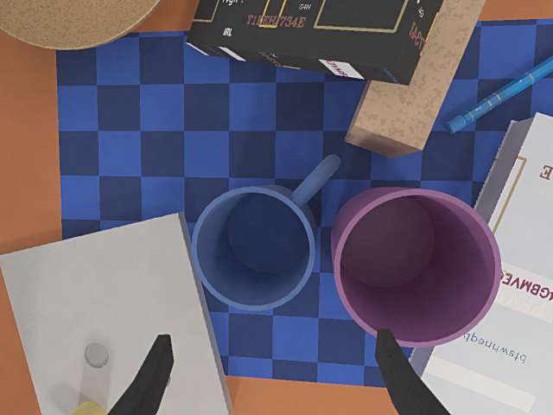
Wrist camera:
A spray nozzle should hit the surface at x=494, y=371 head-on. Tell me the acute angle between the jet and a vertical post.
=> 0°
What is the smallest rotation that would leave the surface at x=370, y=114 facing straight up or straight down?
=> 0°
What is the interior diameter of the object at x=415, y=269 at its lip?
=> 0.07 m
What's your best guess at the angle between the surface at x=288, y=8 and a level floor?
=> 33°
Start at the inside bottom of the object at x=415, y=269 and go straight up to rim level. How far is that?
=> 0.09 m
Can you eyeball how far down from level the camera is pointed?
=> 82°
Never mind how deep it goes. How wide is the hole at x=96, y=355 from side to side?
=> 0.02 m
